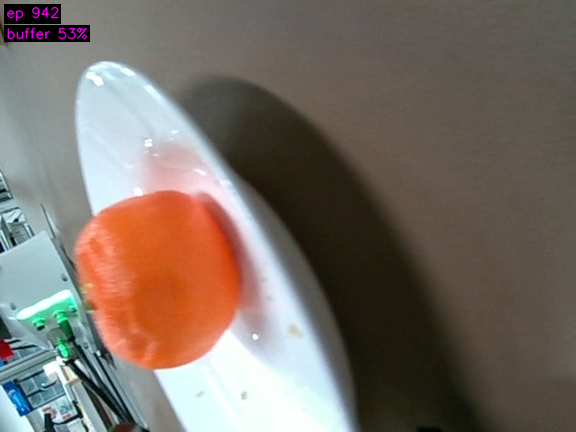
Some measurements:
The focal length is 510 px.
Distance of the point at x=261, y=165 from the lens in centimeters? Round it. about 17 cm
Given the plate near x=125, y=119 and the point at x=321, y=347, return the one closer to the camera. the point at x=321, y=347
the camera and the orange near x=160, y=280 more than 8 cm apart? yes
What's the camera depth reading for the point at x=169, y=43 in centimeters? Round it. about 20 cm
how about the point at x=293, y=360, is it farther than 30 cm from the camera no
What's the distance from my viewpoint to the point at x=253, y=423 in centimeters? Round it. about 25 cm
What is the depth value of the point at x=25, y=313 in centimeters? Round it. about 73 cm
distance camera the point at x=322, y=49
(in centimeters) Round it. about 13 cm
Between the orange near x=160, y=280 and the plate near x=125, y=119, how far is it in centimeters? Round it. about 6 cm
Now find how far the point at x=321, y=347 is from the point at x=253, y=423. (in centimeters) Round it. about 16 cm
